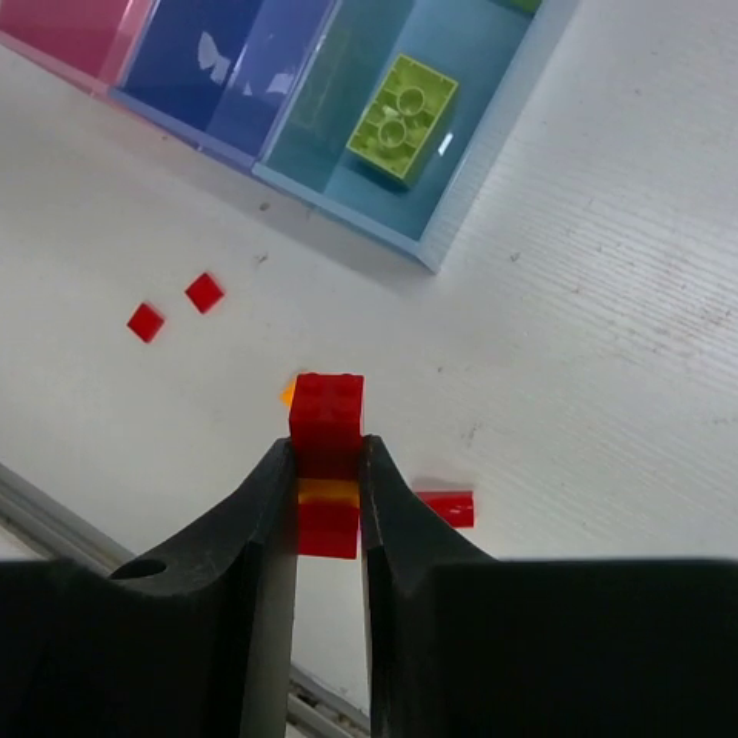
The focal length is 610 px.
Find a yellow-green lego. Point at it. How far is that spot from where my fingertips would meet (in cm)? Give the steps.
Where the fingertips would meet: at (332, 452), depth ≈ 14.9 cm
Yellow-green lego: at (392, 137), depth ≈ 27.6 cm
Forward = object depth - fingertip depth = 27.6 - 14.9 = 12.7 cm
Right of the fingertips ≈ 2.3 cm
Down from the fingertips ≈ -12.7 cm
Distance = √(forward² + right² + down²) = √(12.7² + 2.3² + (-12.7)²) = 18.1 cm
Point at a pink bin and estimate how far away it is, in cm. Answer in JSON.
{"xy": [82, 39], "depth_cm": 31.1}
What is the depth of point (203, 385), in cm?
32.8
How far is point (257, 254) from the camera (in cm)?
31.7
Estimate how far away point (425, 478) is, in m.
0.301
